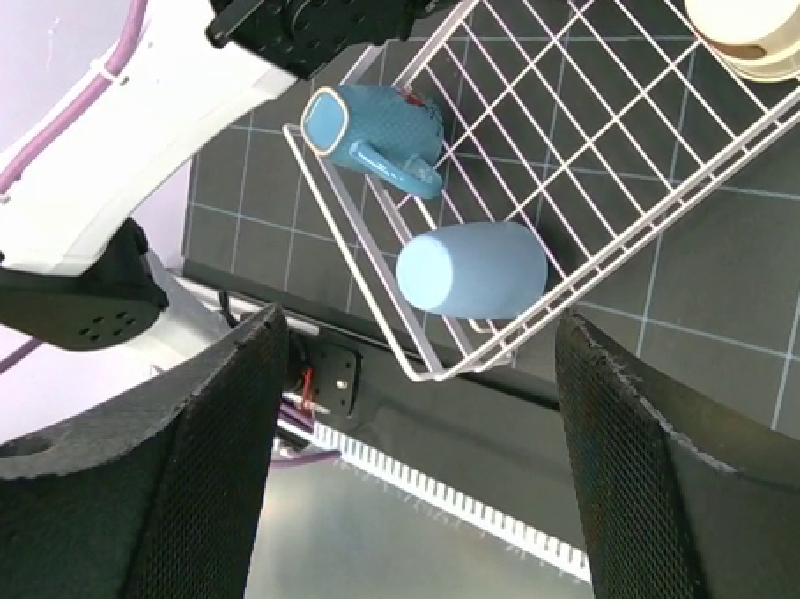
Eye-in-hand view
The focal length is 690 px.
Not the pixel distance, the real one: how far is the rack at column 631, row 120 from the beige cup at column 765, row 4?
They're about 18.5 centimetres apart.
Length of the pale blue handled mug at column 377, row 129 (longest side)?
I'd say 11.8 centimetres.
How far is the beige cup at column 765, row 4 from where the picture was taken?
That's 36.5 centimetres.
